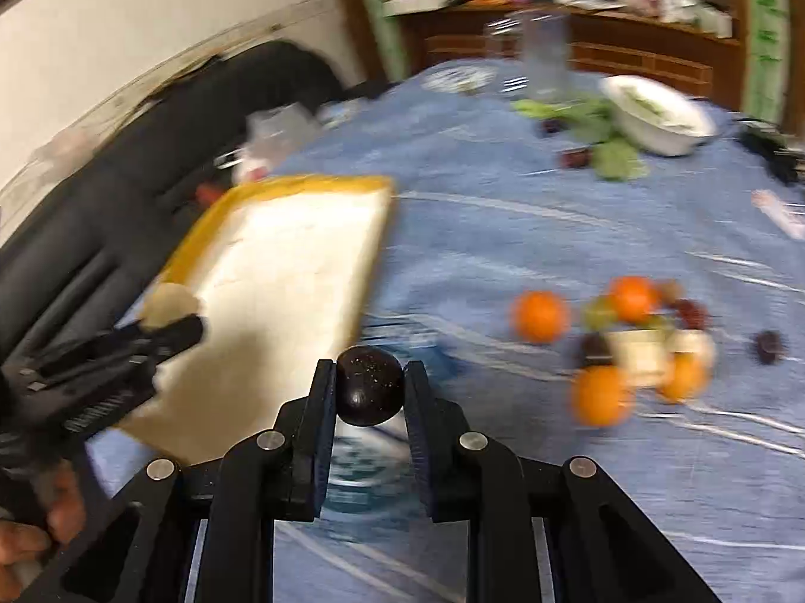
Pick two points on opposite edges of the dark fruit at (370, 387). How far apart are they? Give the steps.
True size: about 2.7 cm
Edge pixels: (370, 346), (370, 427)
Apparent size = 427 - 346 = 81 px
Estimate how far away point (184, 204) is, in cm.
95.7
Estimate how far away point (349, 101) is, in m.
1.086
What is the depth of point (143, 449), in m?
0.233
